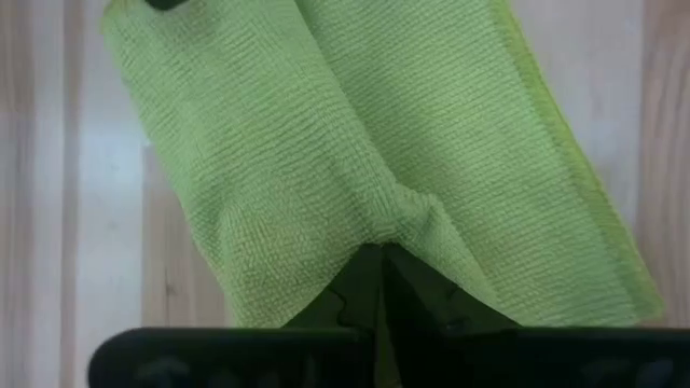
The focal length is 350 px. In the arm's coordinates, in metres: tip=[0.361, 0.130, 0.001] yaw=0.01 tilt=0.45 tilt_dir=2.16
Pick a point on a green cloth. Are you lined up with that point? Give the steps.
Green cloth: pixel (405, 172)
Where the gripper would land: (385, 251)
Gap right in the image ≈ 0.007 m
Gap up in the image ≈ 0.026 m
Image right, in the arm's axes = (cos(yaw), sin(yaw)) = (cos(0.01), sin(0.01)) = (1.000, 0.010)
Image up, in the arm's axes = (-sin(yaw), cos(yaw)) = (-0.010, 1.000)
Move = gap right · image right + gap up · image up = 0.007 · (1.000, 0.010) + 0.026 · (-0.010, 1.000) = (0.007, 0.026) m
New position = tip + move = (0.361, 0.130) + (0.007, 0.026) = (0.368, 0.156) m
Length of the move = √(0.007² + 0.026²) = 0.027 m
Lined up (within 0.02 m)? 0.027 ≥ 0.02, so no
